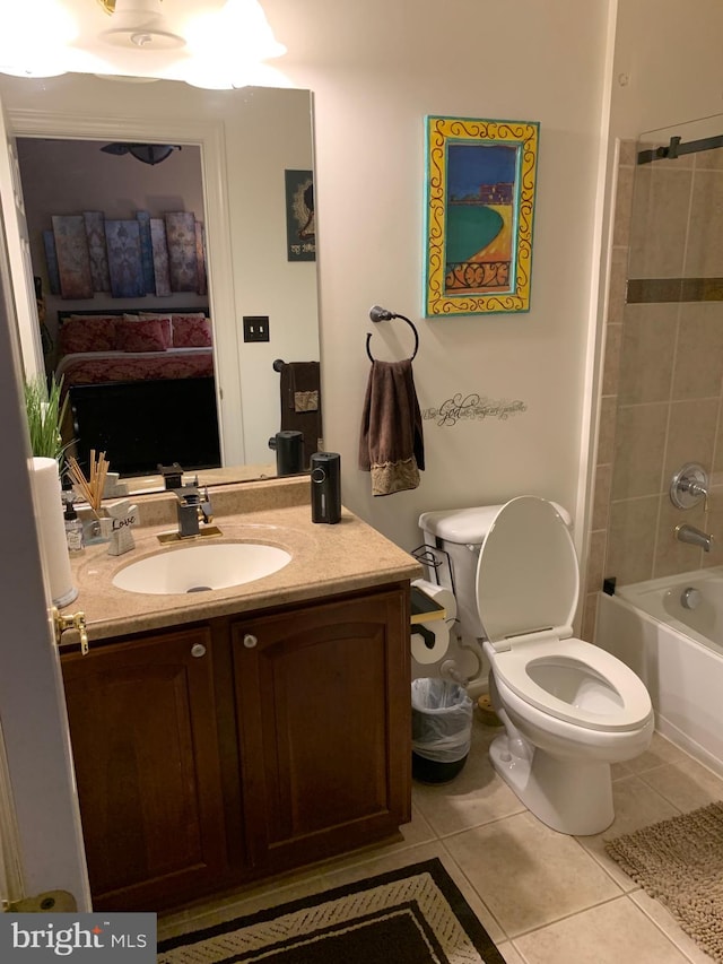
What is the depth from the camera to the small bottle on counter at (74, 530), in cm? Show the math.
Opposite edges: (69, 500), (77, 552)
Real span parallel to the image plane: about 13.1 cm
Apparent span = sqrt((77 - 69)^2 + (552 - 500)^2) = 53 px
Focal length: about 720 px
Distance from the camera = focal length * real span / apparent span = 720 * 13.1 / 53 = 178.0 cm
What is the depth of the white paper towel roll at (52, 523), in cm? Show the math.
Opposite edges: (42, 457), (65, 606)
Real span parallel to the image plane: about 30.7 cm
Apparent span = sqrt((65 - 42)^2 + (606 - 457)^2) = 151 px
Distance from the camera = focal length * real span / apparent span = 720 * 30.7 / 151 = 146.4 cm
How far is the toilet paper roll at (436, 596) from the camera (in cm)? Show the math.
Opposite edges: (427, 580), (427, 627)
Real span parallel to the image plane: about 13.4 cm
Apparent span = 627 - 580 = 47 px
Distance from the camera = focal length * real span / apparent span = 720 * 13.4 / 47 = 205.3 cm
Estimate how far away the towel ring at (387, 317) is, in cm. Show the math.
Opposite edges: (371, 307), (371, 359)
Real span parallel to the image plane: about 15.7 cm
Apparent span = 359 - 307 = 52 px
Distance from the camera = focal length * real span / apparent span = 720 * 15.7 / 52 = 217.4 cm
